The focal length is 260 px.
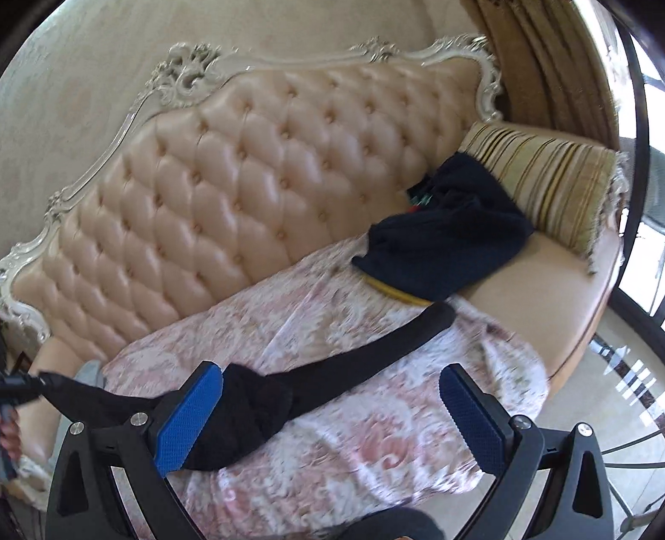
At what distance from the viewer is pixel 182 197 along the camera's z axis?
0.607 metres

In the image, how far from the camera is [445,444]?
24.0cm

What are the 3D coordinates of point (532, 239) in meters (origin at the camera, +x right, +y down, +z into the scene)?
(0.433, -0.073, 0.442)

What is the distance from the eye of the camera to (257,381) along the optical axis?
1.228 feet

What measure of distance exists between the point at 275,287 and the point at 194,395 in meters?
0.561

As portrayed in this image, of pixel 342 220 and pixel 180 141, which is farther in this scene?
pixel 342 220

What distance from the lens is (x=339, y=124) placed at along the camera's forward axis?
662 mm

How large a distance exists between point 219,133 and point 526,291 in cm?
78.6

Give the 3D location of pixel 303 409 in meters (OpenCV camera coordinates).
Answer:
(-0.040, 0.191, 0.321)

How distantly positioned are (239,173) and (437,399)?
2.188ft

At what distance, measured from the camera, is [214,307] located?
0.693m

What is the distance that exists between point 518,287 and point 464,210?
183 mm

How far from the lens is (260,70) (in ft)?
1.988

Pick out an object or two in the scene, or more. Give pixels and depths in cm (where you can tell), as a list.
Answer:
- tufted beige backrest (249, 185): 65.4 cm
- pink patterned blanket (376, 454): 25.2 cm
- striped cushion (546, 181)
- folded navy garment (444, 232): 49.8 cm
- long black garment (376, 348): 36.8 cm

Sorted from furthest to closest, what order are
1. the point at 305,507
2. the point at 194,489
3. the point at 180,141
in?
the point at 180,141, the point at 194,489, the point at 305,507

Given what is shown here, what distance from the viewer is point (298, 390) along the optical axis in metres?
0.347

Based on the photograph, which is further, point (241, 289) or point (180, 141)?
point (241, 289)

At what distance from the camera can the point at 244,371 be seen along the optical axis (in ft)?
1.309
